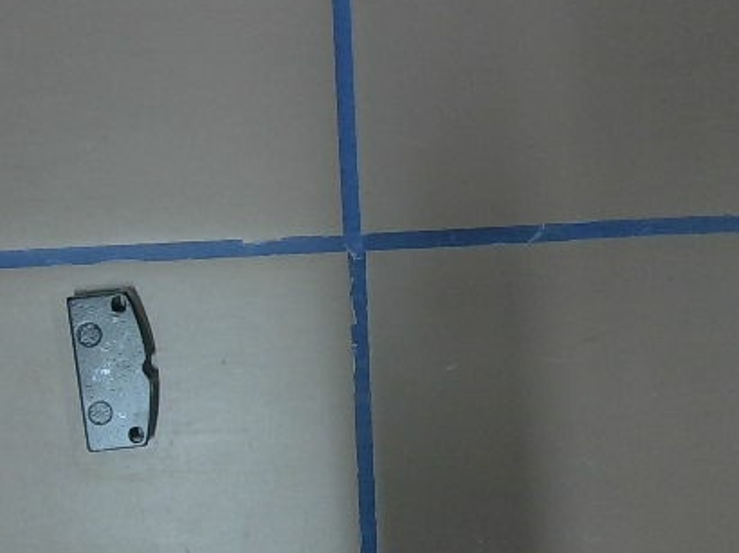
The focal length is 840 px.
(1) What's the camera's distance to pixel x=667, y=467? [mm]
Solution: approximately 492 millimeters
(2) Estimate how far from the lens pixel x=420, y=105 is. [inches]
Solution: approximately 18.7 inches
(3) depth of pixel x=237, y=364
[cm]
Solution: approximately 47.6 centimeters
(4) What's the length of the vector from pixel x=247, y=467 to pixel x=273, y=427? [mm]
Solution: approximately 28 millimeters
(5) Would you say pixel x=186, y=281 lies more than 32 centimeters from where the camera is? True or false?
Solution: true
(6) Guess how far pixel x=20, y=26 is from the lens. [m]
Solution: approximately 0.461 meters
